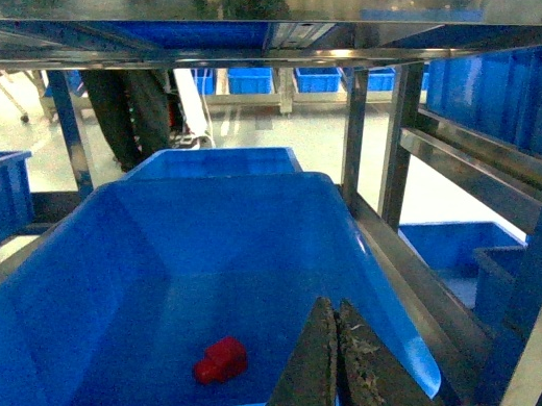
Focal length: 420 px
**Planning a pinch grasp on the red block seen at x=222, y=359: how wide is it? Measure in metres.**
0.041

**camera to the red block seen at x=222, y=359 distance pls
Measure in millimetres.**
471

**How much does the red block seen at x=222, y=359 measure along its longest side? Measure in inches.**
2.5

